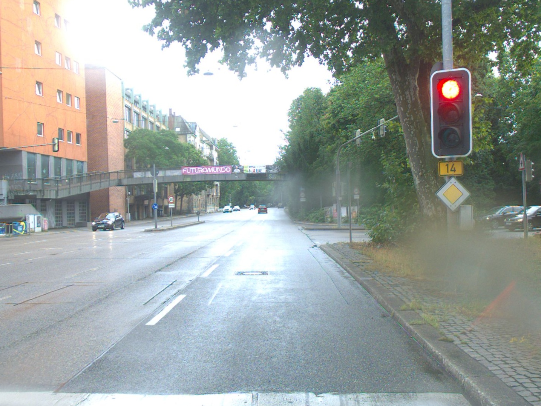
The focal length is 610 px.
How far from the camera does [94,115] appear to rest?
3069 inches

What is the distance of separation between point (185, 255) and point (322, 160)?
1738 inches

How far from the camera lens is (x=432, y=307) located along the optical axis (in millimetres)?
8454

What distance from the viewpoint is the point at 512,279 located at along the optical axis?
11407 mm

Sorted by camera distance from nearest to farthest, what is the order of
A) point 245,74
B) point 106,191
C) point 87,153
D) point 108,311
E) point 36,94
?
point 108,311, point 245,74, point 36,94, point 87,153, point 106,191

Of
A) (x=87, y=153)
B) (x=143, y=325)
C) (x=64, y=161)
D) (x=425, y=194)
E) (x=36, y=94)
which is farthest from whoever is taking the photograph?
(x=87, y=153)

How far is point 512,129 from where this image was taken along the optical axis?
65.4 metres

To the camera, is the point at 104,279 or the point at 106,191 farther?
the point at 106,191

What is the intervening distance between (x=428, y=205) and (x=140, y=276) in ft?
39.3

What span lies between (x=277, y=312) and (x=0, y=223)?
169 ft

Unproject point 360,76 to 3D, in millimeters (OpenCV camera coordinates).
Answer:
(8354, -11078, 55996)

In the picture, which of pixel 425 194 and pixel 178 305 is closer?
pixel 178 305

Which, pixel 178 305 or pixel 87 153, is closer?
pixel 178 305

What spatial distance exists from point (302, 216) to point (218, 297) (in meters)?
52.1

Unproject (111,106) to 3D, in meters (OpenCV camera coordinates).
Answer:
(-20.74, -12.01, 79.68)

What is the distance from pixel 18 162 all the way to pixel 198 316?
55370 millimetres

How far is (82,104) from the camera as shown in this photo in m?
71.8

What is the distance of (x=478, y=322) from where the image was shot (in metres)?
7.59

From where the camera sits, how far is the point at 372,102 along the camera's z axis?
2187 inches

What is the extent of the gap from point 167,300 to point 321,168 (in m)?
50.9

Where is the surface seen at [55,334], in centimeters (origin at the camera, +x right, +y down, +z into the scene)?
(-261, 153, 745)

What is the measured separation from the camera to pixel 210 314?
9.02 metres

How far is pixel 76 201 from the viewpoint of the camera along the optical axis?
69455 mm
